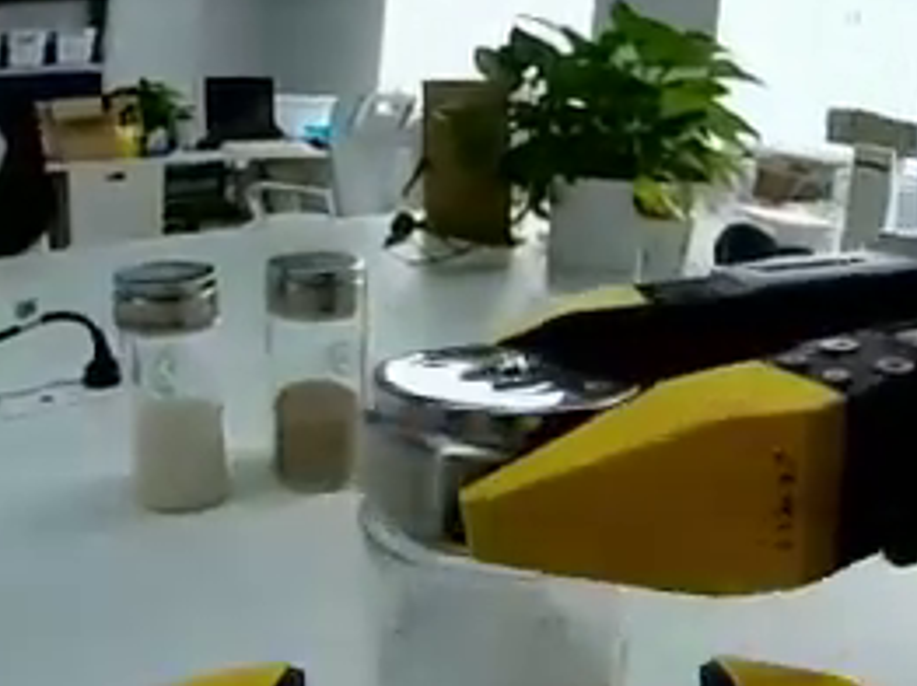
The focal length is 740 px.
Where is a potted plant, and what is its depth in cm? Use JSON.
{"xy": [621, 124], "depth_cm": 88.2}
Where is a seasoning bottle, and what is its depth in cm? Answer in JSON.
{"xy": [162, 299], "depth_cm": 32.1}
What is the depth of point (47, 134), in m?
2.44
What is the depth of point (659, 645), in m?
0.29
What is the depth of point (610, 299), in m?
0.15
